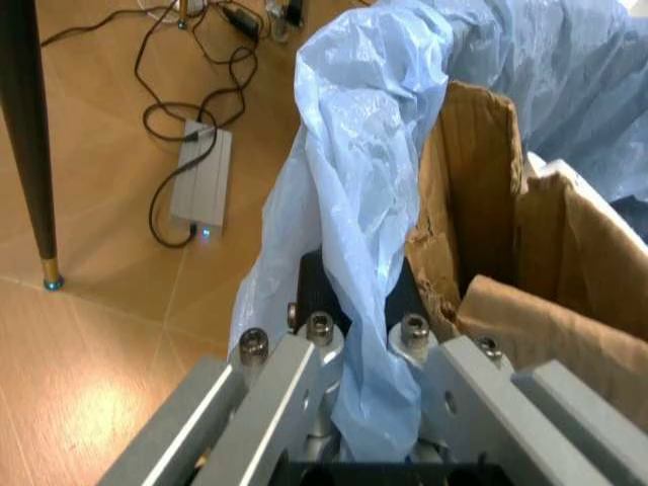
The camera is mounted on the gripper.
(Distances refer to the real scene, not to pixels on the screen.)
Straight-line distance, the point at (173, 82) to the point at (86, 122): 26.2 cm.
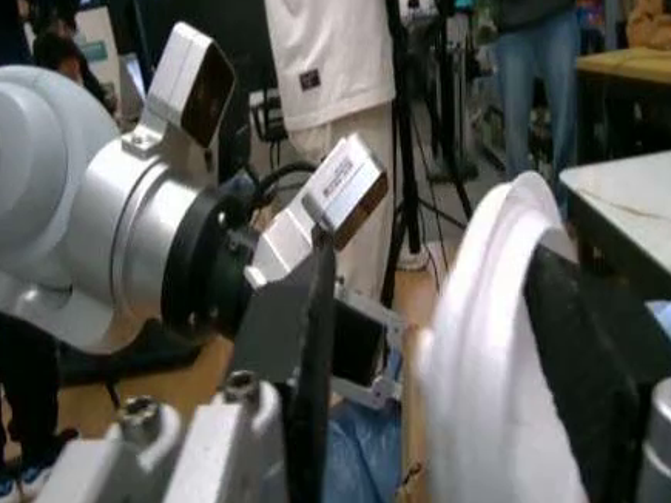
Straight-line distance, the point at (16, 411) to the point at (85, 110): 160.0 cm.
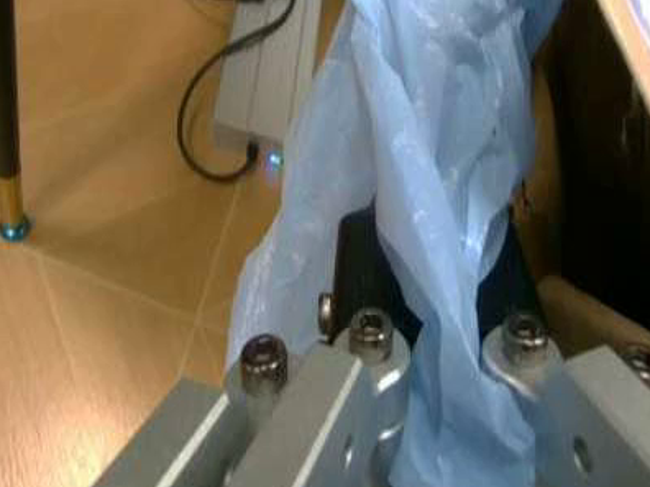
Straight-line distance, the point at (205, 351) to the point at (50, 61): 39.4 cm.
